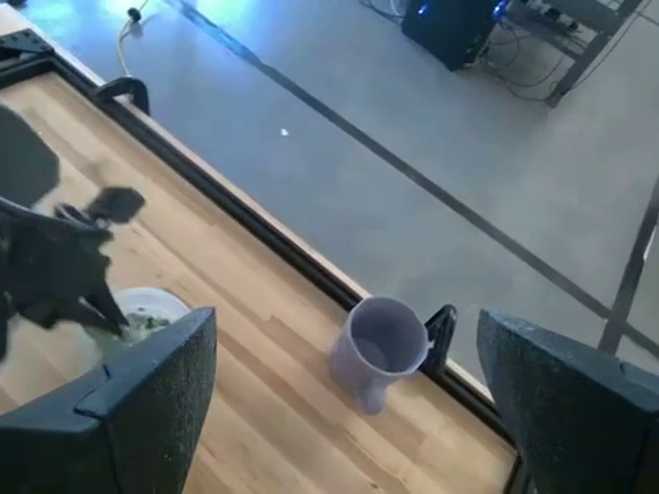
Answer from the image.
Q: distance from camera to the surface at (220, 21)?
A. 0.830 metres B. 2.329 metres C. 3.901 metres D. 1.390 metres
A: B. 2.329 metres
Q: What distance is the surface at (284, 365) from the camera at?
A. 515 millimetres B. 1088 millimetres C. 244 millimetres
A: A. 515 millimetres
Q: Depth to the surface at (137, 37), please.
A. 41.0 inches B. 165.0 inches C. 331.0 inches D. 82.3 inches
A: D. 82.3 inches
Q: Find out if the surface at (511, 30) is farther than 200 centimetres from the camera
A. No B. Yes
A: B. Yes
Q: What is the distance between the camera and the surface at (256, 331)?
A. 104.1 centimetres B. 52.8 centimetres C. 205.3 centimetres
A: B. 52.8 centimetres
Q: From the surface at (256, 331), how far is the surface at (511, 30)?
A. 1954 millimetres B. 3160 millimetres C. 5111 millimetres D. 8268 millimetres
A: B. 3160 millimetres
